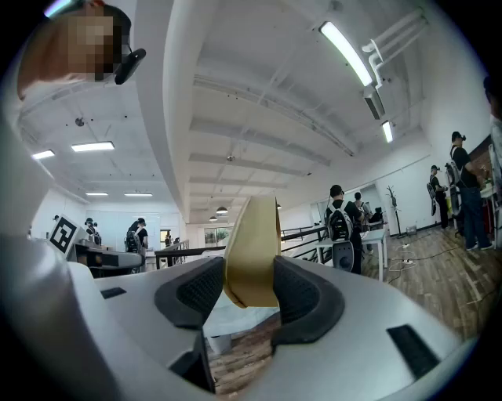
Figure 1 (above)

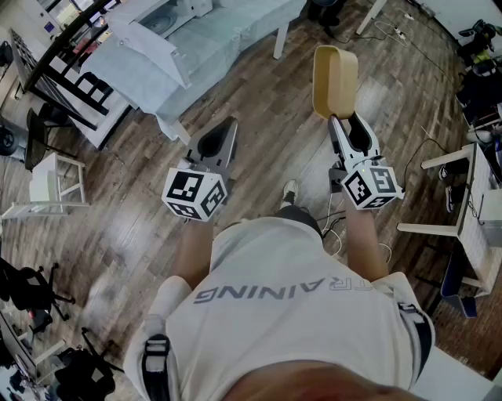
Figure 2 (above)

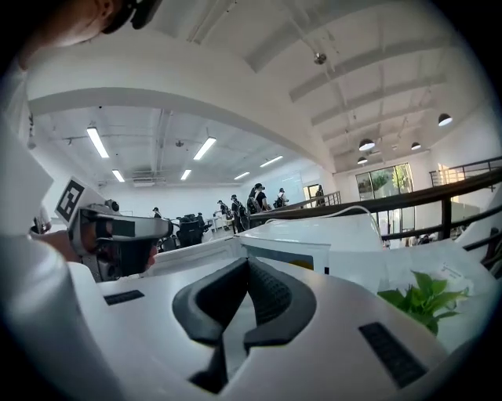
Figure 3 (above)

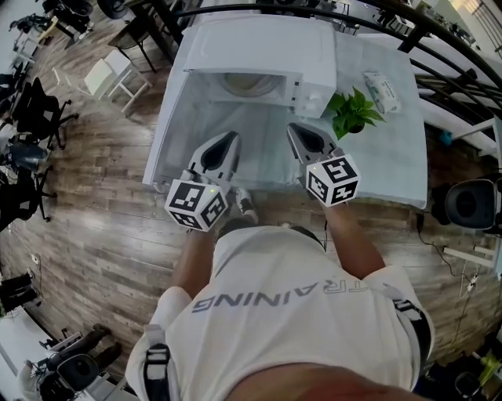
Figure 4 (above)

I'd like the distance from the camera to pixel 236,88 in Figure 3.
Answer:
The camera is separated from pixel 236,88 in Figure 3 by 130 cm.
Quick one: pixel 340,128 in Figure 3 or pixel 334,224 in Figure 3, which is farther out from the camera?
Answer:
Seen from the camera, of pixel 334,224 in Figure 3 and pixel 340,128 in Figure 3 the further one is pixel 340,128 in Figure 3.
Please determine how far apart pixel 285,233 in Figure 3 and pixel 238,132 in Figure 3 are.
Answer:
The real-world distance between pixel 285,233 in Figure 3 and pixel 238,132 in Figure 3 is approximately 413 cm.
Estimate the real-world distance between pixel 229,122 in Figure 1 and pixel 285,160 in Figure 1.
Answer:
Going straight from pixel 229,122 in Figure 1 to pixel 285,160 in Figure 1 covers 289 cm.
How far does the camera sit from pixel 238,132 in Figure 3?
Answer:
Seen from the camera, pixel 238,132 in Figure 3 lies at a depth of 371 cm.
